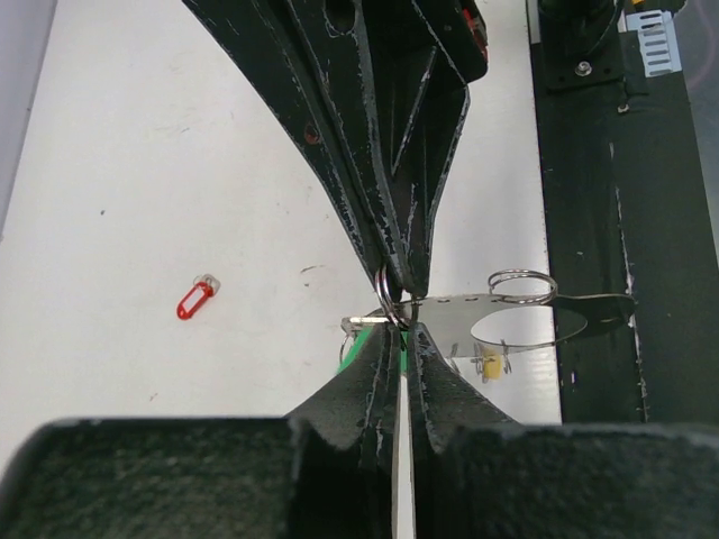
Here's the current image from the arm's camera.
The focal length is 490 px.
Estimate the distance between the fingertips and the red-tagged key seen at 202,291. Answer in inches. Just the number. 16.8
